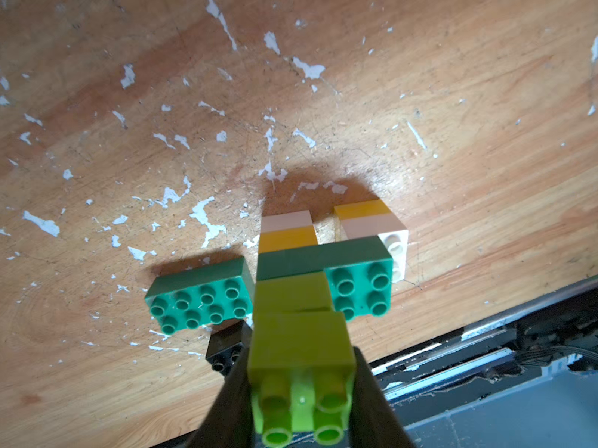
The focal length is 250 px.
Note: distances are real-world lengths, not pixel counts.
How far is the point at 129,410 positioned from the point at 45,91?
0.257 m

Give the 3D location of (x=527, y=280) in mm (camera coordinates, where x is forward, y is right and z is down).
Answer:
(214, 193, 45)

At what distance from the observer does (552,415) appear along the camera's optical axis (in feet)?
1.083

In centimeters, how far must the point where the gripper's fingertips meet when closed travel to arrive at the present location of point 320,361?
2.7

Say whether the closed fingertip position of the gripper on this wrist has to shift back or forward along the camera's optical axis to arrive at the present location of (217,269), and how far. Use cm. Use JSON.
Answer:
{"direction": "forward", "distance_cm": 7.3}

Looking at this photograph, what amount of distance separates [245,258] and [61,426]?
0.822 feet

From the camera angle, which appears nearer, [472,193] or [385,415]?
[385,415]

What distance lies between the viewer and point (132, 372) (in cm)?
21.7

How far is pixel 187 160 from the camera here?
0.467 feet

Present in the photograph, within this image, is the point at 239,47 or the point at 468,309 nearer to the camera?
the point at 239,47

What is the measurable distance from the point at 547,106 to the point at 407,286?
13.9 cm

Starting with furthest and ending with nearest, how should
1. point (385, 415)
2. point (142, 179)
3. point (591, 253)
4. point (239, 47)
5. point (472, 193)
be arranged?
point (591, 253), point (472, 193), point (142, 179), point (239, 47), point (385, 415)

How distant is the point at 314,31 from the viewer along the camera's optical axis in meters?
0.121

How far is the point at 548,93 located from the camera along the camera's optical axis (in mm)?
146

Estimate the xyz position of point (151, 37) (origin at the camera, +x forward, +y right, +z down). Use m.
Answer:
(0.116, -0.069, -0.082)

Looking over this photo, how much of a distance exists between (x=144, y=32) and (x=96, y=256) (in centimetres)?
13.0

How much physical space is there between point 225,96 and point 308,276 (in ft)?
0.315

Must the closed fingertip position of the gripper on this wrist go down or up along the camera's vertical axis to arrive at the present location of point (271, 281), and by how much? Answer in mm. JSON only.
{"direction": "up", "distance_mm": 26}

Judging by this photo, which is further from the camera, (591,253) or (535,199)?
(591,253)

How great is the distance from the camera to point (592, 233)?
198 millimetres

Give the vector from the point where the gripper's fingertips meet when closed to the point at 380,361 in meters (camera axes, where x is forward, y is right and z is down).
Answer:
(0.151, 0.079, 0.076)

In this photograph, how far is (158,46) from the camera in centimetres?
11.8

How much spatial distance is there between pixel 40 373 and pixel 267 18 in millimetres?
296

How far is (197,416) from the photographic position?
10.03 inches

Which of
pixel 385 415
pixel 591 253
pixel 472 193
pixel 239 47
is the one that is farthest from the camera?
pixel 591 253

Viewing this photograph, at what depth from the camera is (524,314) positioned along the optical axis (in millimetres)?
237

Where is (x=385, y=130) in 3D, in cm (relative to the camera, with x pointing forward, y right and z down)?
(14.6, 5.1, -5.1)
